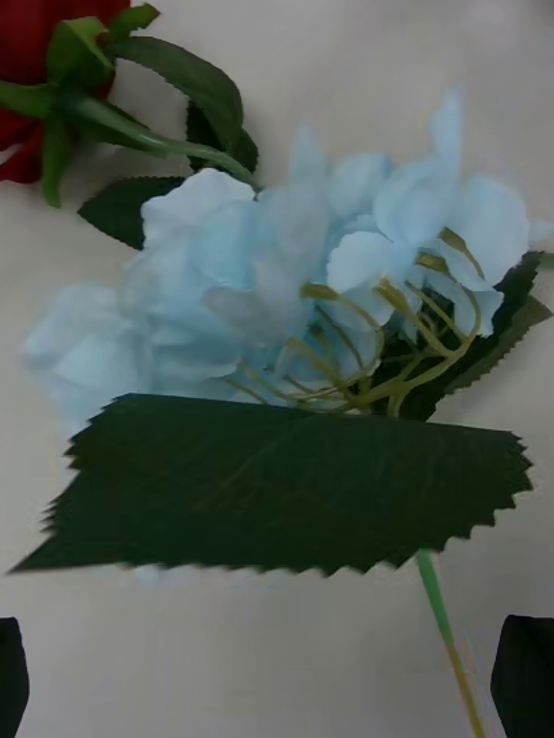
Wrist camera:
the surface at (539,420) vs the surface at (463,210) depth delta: 82 millimeters
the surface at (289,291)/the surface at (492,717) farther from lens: the surface at (492,717)
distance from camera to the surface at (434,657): 210 millimeters
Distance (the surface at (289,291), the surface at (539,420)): 145 millimeters
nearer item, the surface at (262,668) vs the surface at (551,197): the surface at (262,668)
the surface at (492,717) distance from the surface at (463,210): 195 millimeters
